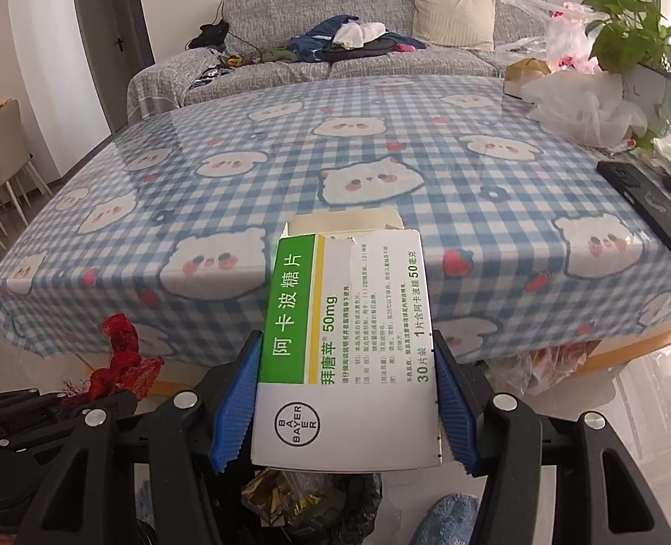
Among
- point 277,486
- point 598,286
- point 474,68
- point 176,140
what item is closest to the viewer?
point 598,286

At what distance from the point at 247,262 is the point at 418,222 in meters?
0.14

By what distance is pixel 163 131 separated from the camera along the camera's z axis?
573mm

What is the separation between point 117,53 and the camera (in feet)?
7.84

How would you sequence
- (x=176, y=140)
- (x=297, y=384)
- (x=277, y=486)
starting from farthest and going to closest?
1. (x=176, y=140)
2. (x=277, y=486)
3. (x=297, y=384)

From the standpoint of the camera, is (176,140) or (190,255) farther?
(176,140)

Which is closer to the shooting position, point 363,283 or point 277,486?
point 363,283

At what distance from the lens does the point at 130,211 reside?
0.34 meters

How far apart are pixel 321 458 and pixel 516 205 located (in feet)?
0.88

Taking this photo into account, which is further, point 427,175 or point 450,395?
point 427,175

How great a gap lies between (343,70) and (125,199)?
0.99 m

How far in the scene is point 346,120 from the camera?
0.44 metres

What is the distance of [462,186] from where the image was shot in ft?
0.94

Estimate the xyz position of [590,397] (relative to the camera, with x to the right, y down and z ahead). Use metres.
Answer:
(0.581, 0.298, 0.533)

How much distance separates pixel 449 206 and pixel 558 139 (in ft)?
0.88

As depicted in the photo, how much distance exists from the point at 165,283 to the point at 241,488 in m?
0.38

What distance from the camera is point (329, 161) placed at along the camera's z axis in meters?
0.35

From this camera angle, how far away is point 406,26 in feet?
4.28

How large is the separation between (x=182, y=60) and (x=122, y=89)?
8.198 feet

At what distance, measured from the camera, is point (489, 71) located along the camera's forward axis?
985 mm

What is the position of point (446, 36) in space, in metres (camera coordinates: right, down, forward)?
(0.540, -1.170, 1.226)

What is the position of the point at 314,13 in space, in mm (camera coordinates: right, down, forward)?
(-131, -1368, 1320)

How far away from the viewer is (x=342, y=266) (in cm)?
12.7
